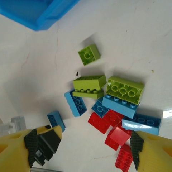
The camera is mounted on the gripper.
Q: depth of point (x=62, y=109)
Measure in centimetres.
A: From where the picture was taken, point (x=62, y=109) is about 40.6 centimetres away.
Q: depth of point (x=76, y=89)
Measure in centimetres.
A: From where the picture was taken, point (x=76, y=89) is about 31.3 centimetres away.
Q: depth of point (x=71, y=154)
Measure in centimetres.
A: From where the picture was taken, point (x=71, y=154) is about 46.4 centimetres away.
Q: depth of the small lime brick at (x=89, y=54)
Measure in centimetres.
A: From where the picture was taken, the small lime brick at (x=89, y=54) is about 26.7 centimetres away.
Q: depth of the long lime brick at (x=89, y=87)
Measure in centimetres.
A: From where the picture was taken, the long lime brick at (x=89, y=87) is about 28.5 centimetres away.
